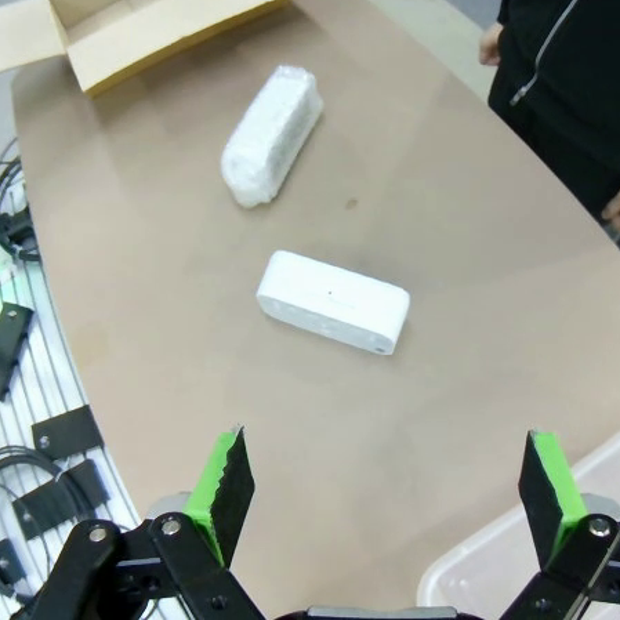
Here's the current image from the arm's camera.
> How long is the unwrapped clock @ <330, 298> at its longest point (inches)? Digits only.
5.2
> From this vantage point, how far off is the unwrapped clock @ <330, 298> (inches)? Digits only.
17.1
